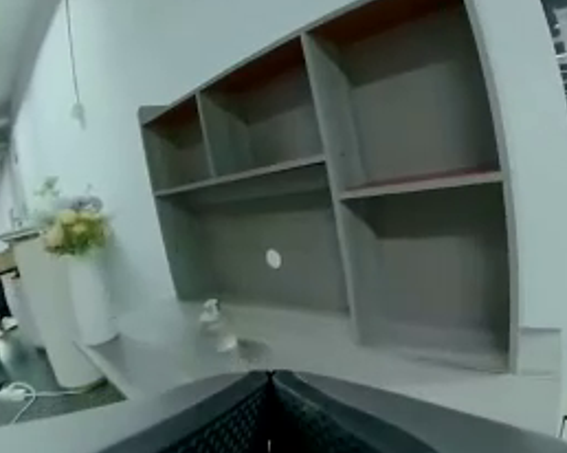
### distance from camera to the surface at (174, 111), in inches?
About 31.4 in.

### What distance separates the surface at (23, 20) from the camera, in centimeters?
About 209.2 cm.

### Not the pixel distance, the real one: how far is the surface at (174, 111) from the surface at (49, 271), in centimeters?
About 91.6 cm.

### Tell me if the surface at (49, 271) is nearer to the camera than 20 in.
No.

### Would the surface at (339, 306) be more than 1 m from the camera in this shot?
No.

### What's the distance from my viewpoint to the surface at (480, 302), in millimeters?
About 514 mm.

